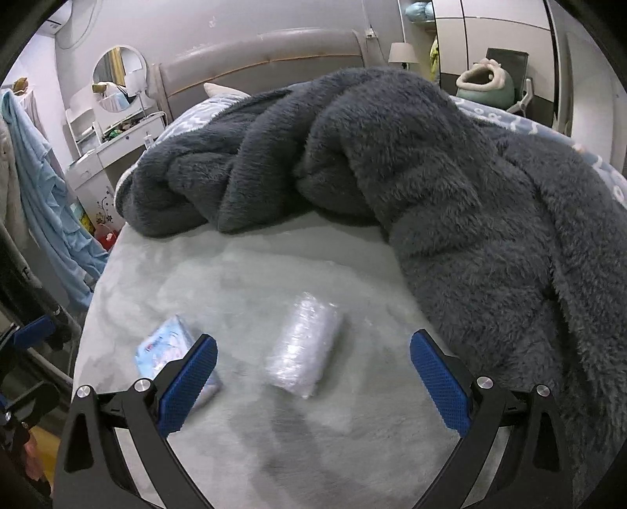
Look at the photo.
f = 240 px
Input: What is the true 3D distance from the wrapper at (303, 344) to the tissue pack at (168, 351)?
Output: 10.3 cm
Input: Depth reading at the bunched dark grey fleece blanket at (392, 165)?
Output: 14.4 cm
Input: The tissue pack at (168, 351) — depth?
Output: 14.6 cm
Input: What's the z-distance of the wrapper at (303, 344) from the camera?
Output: 13.6 cm
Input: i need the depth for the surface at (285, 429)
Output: 11.9 cm
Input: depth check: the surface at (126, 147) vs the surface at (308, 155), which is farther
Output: the surface at (126, 147)
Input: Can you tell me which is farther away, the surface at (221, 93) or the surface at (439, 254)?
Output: the surface at (221, 93)
